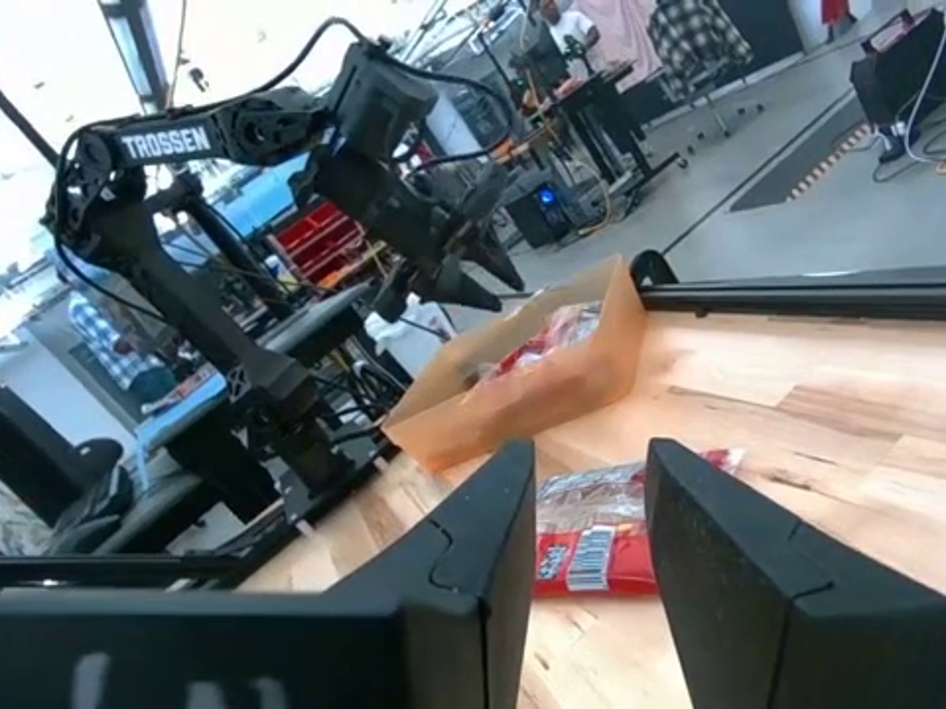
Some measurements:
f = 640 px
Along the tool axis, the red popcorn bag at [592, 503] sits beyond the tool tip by 263 mm.
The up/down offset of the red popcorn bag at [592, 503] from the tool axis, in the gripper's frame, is 180 mm down.
